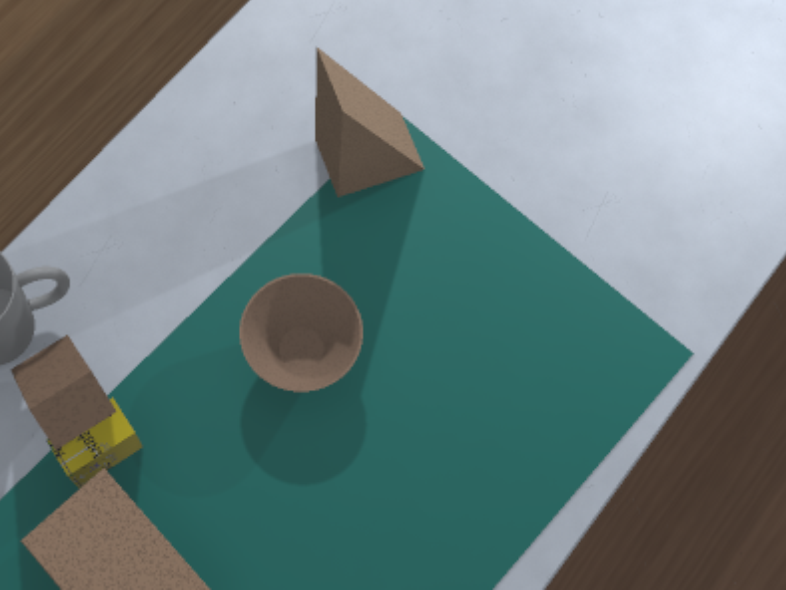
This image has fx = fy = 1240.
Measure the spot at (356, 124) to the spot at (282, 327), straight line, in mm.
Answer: 181 mm
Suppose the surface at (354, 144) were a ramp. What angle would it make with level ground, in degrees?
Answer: 90 deg
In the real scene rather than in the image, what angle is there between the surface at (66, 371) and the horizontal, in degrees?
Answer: 49 deg
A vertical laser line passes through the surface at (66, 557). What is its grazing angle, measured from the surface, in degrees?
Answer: 90 deg
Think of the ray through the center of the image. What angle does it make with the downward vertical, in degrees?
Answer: 20 deg
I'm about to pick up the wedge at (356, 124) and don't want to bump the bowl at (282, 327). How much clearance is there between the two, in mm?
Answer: 90 mm
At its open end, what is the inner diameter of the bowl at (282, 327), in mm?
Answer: 92 mm
